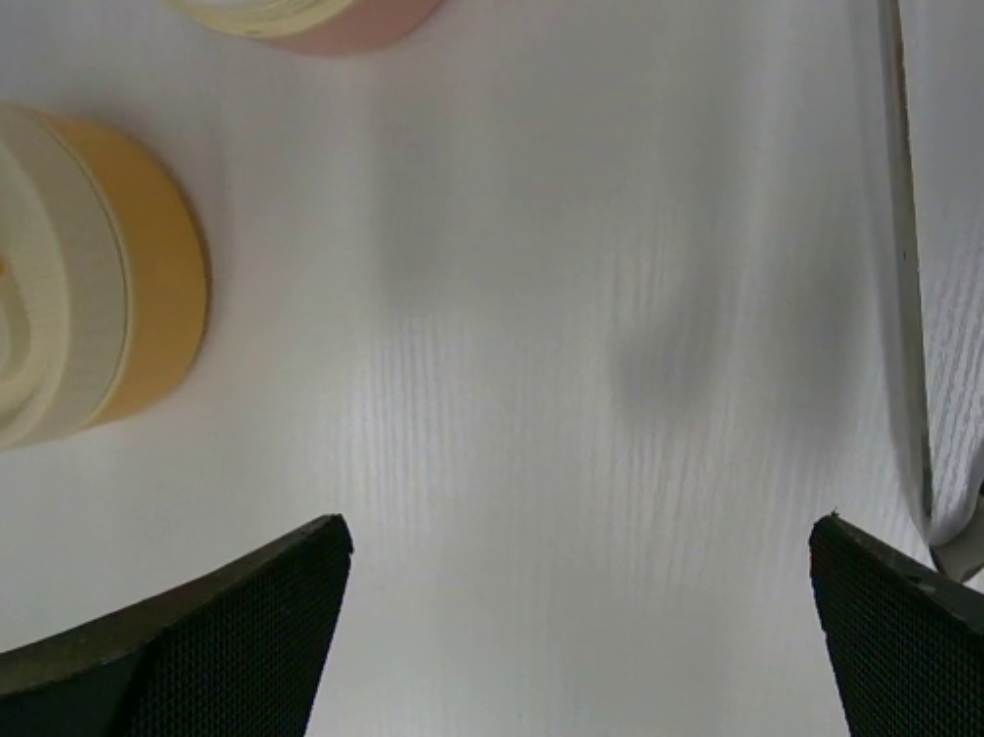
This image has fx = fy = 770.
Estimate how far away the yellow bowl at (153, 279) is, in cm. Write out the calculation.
True size ≈ 10.4 cm
Edge pixels: (87, 122), (87, 426)
Apparent size = 426 - 122 = 304 px
Depth = focal length × true size / apparent size = 770 × 10.4 / 304 = 26.3 cm
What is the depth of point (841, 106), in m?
0.22
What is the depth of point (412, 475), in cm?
28.1
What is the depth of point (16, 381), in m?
0.25
